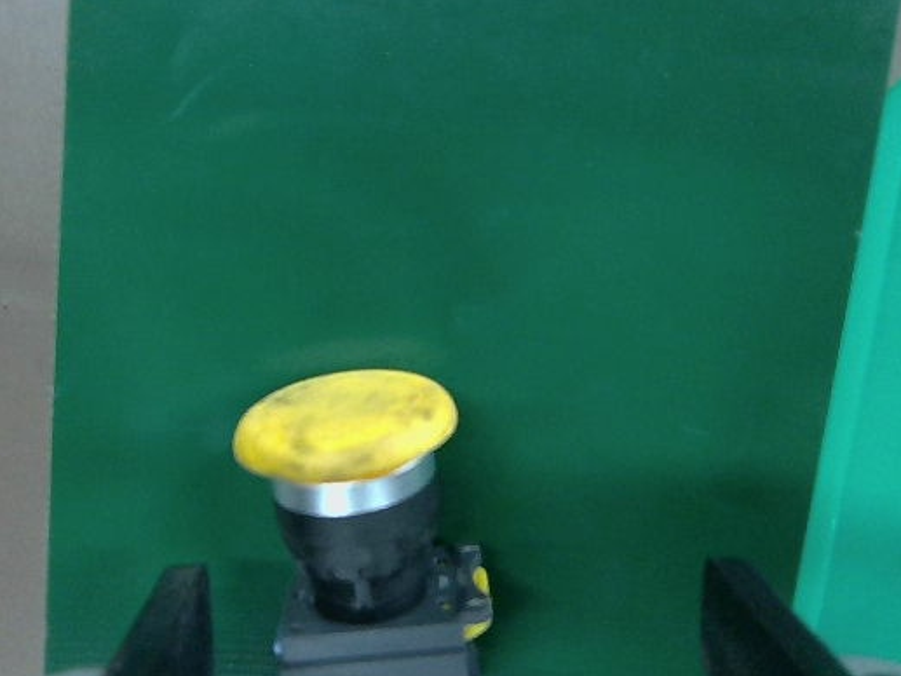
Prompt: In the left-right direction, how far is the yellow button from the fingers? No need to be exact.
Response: From here, 20 millimeters left.

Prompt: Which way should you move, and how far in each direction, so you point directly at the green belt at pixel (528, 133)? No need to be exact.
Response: That's 13 millimeters right and 88 millimeters up.

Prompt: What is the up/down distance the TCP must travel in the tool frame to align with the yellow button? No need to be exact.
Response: Go 36 millimeters up.

